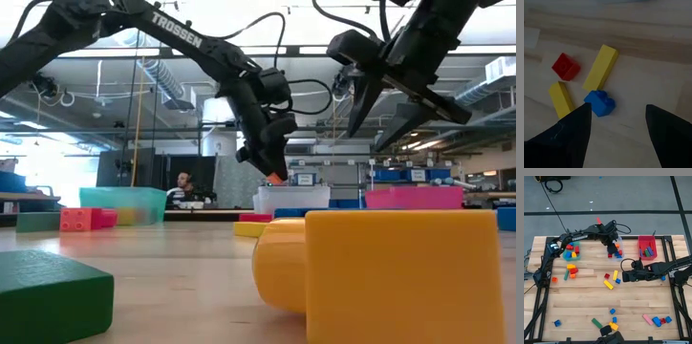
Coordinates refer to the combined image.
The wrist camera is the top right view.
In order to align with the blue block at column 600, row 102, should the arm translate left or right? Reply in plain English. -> Horizontally, the blue block at column 600, row 102 is offset from the gripper to the left.
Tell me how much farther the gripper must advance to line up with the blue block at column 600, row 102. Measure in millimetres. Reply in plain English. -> The fingertips would draw level with the blue block at column 600, row 102 after a forward move of 83mm.
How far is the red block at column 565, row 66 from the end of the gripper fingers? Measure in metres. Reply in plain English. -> The gap from the gripper tips to the red block at column 565, row 66 is around 0.158m.
